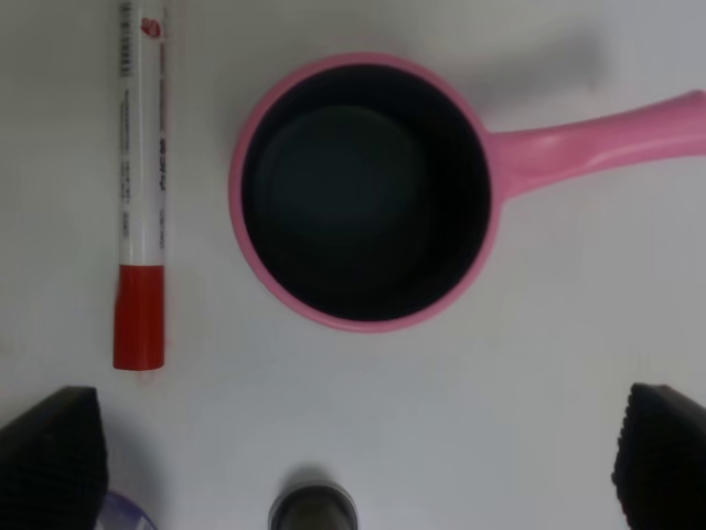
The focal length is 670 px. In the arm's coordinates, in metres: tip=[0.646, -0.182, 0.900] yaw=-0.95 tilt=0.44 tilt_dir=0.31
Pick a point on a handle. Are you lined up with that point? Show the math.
Handle: pixel (596, 137)
Spot straight below the gripper: (297, 351)
Offset right in the picture: about 0.086 m
Offset up in the picture: about 0.072 m
Picture right, in the arm's axes = (cos(yaw), sin(yaw)) = (cos(-0.95), sin(-0.95)) = (0.582, -0.813)
Picture up, in the arm's axes = (-sin(yaw), cos(yaw)) = (0.813, 0.582)
Move = offset right * picture right + offset up * picture up = 0.086 * (0.582, -0.813) + 0.072 * (0.813, 0.582) = (0.109, -0.028) m
Goal = tip + move = (0.646, -0.182) + (0.109, -0.028) = (0.755, -0.210) m
Length of the move = sqrt(0.109^2 + (-0.028)^2) = 0.113 m
Lined up (within 0.02 m)? 0.113 >= 0.02, so no
